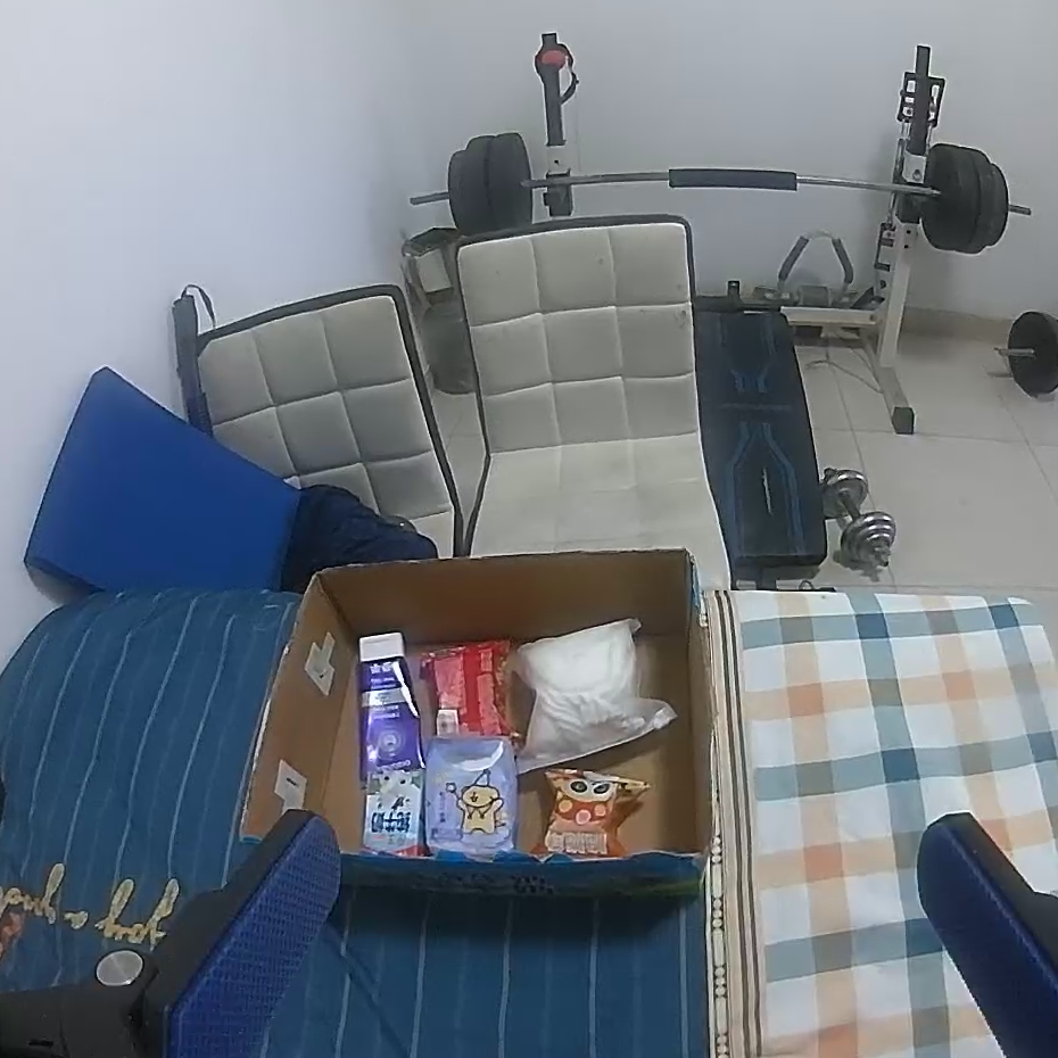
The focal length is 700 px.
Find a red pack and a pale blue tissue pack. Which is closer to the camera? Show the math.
Red pack: pixel (465, 693), depth ≈ 60.5 cm
Pale blue tissue pack: pixel (469, 810), depth ≈ 54.2 cm
Depths: 54.2 < 60.5
Closer: pale blue tissue pack
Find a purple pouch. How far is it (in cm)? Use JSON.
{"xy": [388, 720], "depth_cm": 59.7}
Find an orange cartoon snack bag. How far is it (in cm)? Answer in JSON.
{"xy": [589, 810], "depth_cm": 54.5}
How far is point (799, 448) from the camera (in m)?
1.593
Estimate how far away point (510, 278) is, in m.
1.194
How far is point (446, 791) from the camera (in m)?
0.551
